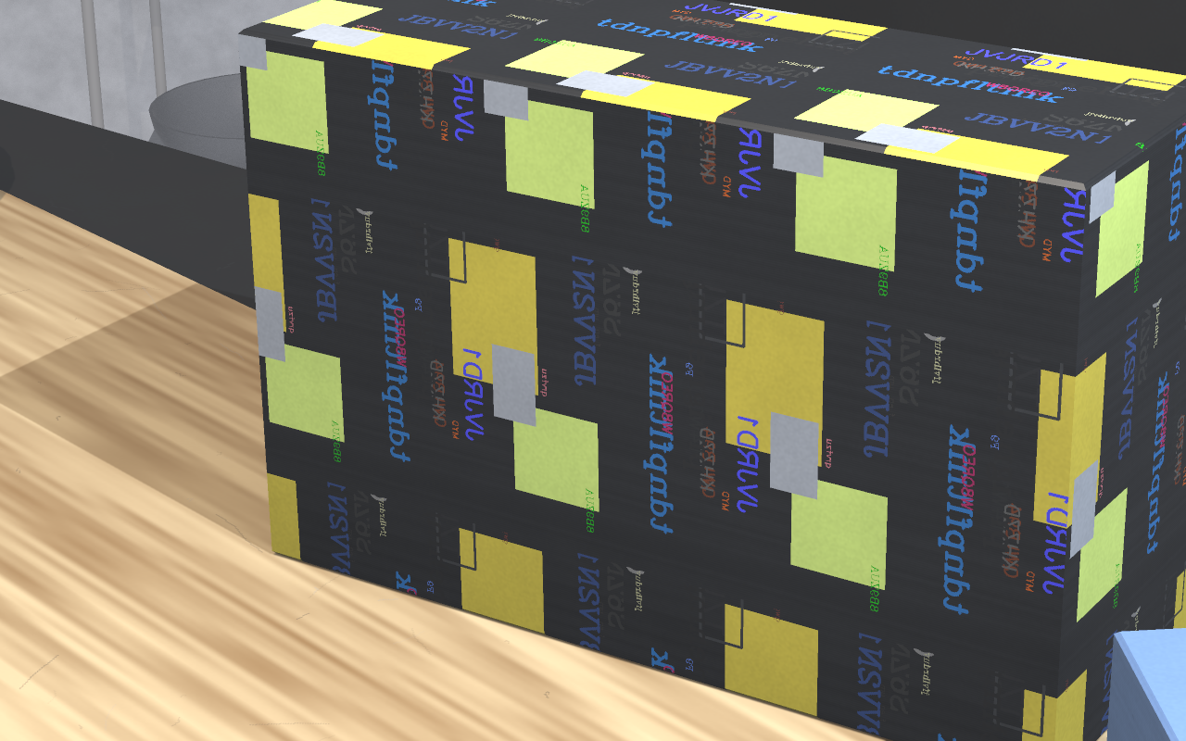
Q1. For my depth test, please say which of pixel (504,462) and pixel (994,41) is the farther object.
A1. pixel (994,41)

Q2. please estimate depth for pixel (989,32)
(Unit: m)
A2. 0.898

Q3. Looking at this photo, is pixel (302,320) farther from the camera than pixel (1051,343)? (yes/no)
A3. yes

